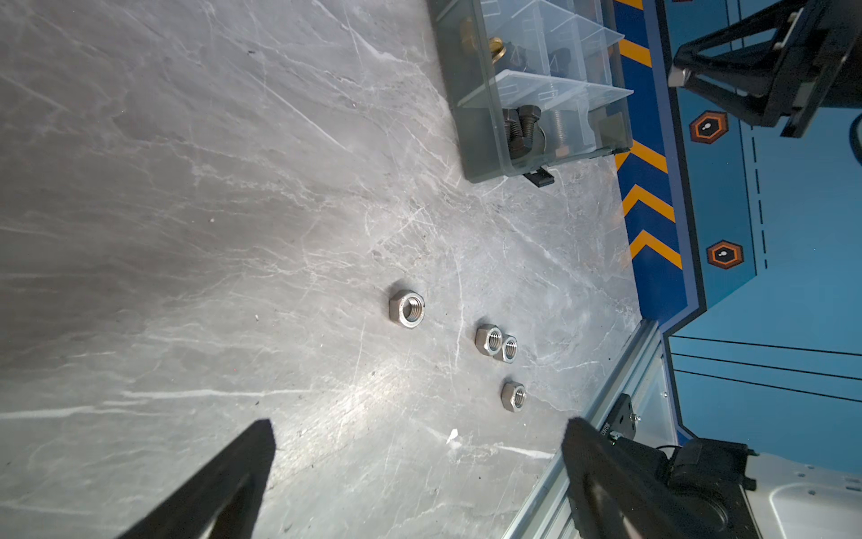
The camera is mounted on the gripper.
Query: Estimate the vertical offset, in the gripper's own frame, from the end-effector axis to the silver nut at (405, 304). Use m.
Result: 0.035 meters down
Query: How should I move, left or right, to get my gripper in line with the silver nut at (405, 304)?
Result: Left
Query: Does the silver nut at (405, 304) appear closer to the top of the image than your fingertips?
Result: Yes
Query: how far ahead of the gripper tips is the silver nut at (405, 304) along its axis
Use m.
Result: 0.122 meters
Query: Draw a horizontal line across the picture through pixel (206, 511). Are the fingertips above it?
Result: Yes
